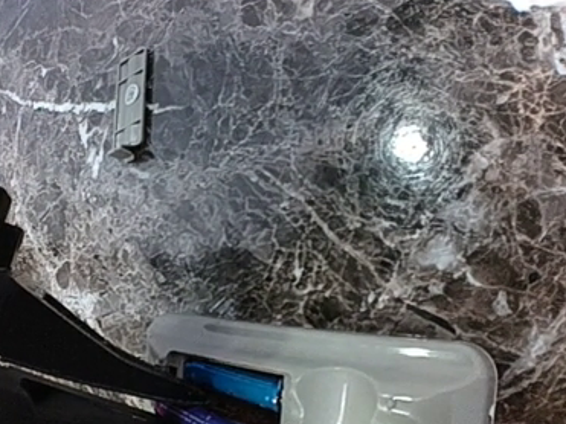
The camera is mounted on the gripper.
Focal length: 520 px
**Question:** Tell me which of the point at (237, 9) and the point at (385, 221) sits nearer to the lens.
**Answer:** point at (385, 221)

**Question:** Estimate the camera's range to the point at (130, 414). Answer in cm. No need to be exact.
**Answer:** 15

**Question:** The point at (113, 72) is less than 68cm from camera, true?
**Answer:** yep

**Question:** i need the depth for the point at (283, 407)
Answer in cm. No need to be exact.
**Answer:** 15

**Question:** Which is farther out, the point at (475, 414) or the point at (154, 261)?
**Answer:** point at (154, 261)

